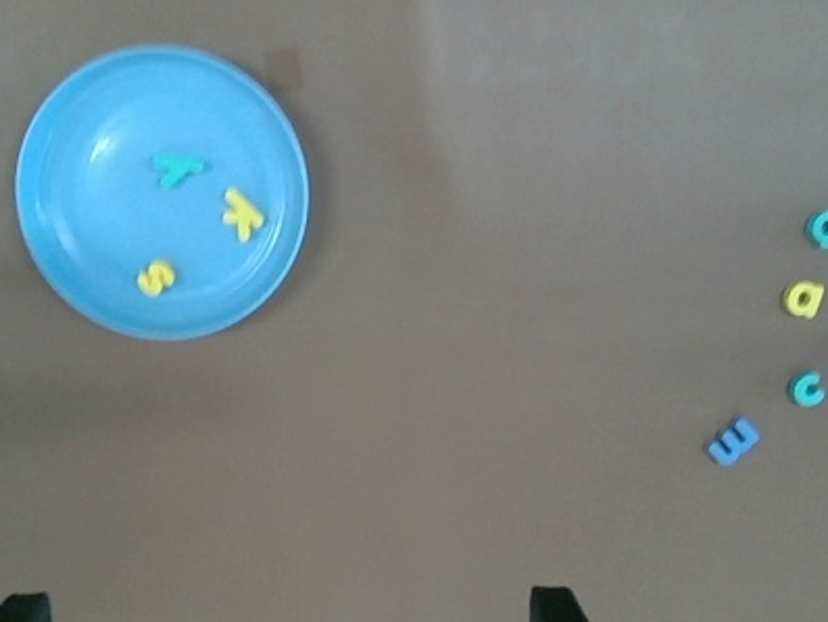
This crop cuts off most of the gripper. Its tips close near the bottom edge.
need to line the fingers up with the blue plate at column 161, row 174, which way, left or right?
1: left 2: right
1
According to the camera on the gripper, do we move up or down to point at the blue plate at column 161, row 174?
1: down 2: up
2
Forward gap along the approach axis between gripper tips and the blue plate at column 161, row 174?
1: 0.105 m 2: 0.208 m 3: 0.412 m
3
